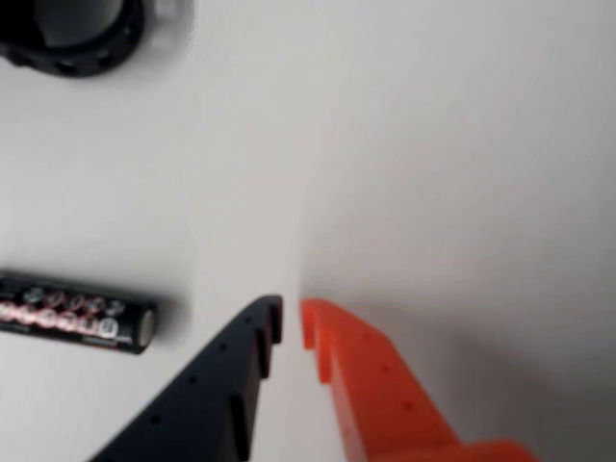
lens-to-green circle @ x=463, y=386 distance (millimeters)	No green circle in view.
pixel of the white table	x=433, y=144
black battery pixel	x=72, y=314
the surface at x=166, y=38 → the surface at x=593, y=282 length (millimeters)	69
